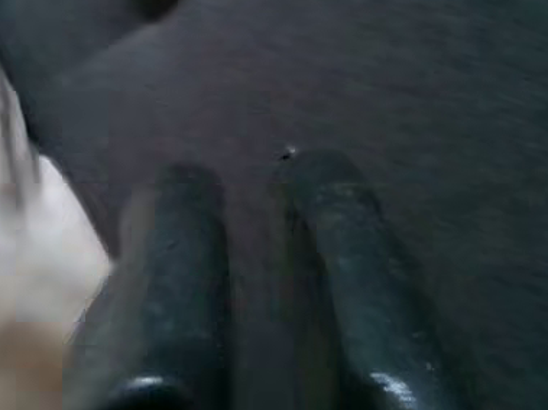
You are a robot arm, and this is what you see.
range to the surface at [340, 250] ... 6.9 cm.
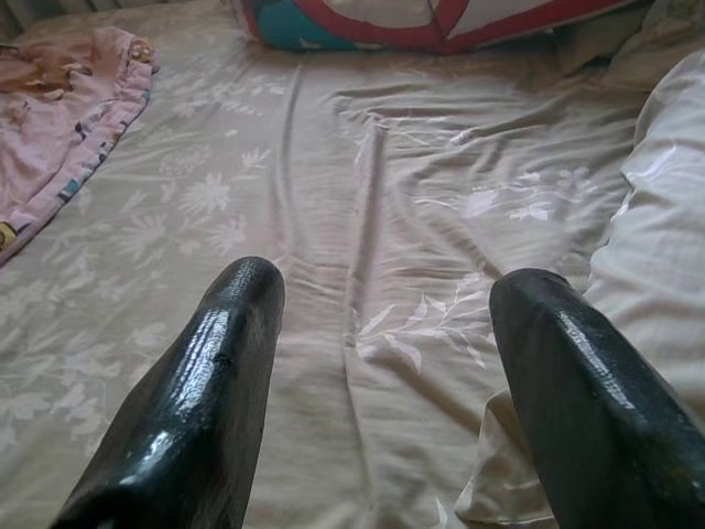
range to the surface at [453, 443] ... 31.3 cm.
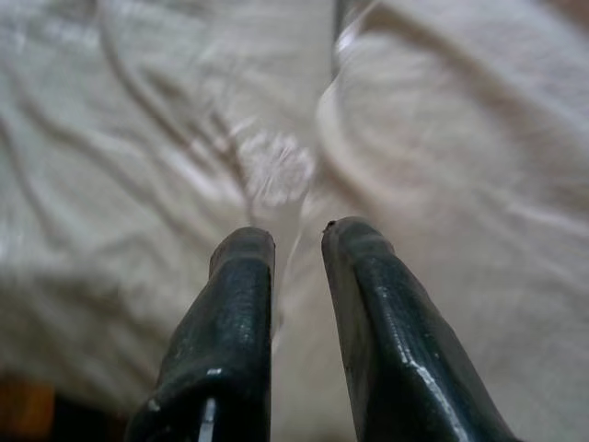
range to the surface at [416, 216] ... 14.9 cm.
